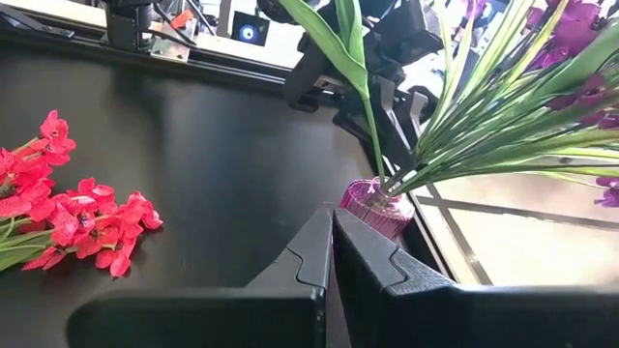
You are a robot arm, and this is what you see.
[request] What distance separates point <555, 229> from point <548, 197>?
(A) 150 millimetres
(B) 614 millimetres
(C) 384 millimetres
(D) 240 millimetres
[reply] C
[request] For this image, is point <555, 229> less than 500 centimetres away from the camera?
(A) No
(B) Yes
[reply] B
